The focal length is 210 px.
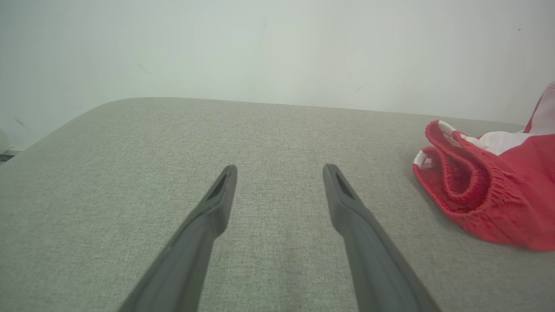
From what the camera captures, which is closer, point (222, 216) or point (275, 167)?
point (222, 216)

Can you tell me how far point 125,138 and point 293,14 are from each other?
0.450 metres

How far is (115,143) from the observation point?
278 millimetres

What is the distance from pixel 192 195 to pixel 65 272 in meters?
0.112

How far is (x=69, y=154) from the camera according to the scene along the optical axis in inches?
10.16

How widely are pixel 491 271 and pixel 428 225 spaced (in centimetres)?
5.9

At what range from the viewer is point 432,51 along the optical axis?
1.742 feet

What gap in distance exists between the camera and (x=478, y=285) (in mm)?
163

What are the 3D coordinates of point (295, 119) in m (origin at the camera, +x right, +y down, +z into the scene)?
(0.029, -0.077, 0.354)

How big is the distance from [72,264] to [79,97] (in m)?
0.664

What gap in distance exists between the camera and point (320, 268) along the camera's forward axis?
0.166m

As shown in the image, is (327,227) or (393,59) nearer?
(327,227)

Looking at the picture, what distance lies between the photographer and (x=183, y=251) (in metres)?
0.063

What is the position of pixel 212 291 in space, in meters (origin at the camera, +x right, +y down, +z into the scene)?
(-0.048, 0.093, 0.151)

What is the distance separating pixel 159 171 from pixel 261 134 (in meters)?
0.141

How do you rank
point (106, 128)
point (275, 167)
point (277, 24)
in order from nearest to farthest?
1. point (275, 167)
2. point (106, 128)
3. point (277, 24)

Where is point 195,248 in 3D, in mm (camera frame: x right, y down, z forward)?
(-26, 26, 66)

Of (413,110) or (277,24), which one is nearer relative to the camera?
(277,24)

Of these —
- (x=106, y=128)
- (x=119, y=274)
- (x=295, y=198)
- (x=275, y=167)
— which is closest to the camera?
(x=119, y=274)

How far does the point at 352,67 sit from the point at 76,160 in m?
0.600

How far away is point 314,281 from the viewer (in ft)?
0.523

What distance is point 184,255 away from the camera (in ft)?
0.205

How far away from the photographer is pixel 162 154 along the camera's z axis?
260mm
